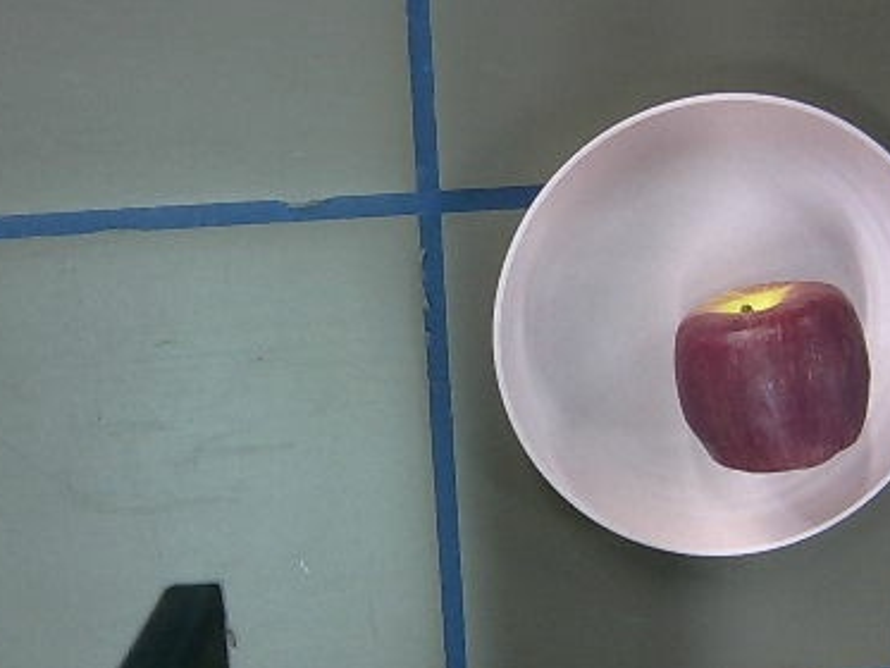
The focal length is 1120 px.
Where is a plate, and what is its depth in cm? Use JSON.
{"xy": [581, 390], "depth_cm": 49.0}
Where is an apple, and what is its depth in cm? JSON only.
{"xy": [771, 375], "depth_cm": 41.9}
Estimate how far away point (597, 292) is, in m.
0.48
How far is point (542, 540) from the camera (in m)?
0.51
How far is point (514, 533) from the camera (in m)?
0.51
